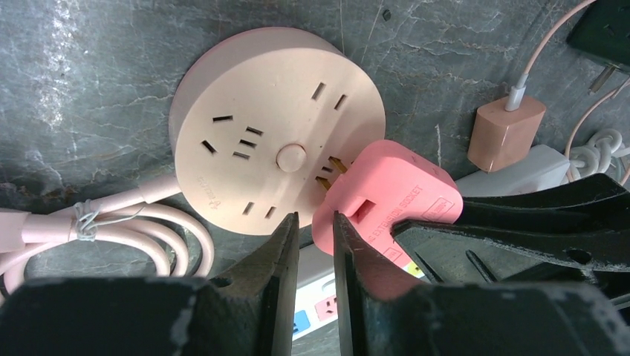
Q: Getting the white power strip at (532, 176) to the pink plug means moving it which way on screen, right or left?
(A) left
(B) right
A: A
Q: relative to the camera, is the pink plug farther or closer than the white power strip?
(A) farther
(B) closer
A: B
